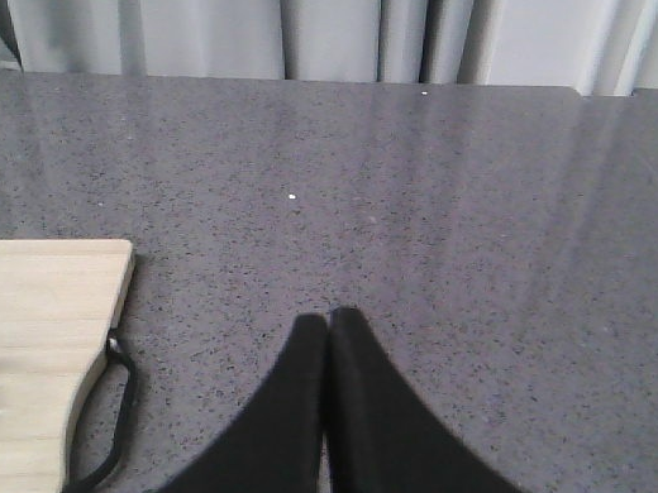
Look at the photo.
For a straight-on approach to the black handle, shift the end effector 117 millimeters to the left and 159 millimeters down.
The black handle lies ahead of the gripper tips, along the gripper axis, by 124 millimeters.
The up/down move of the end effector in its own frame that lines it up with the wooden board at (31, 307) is 127 millimeters down.
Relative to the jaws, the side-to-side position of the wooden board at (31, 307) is 179 millimeters to the left.
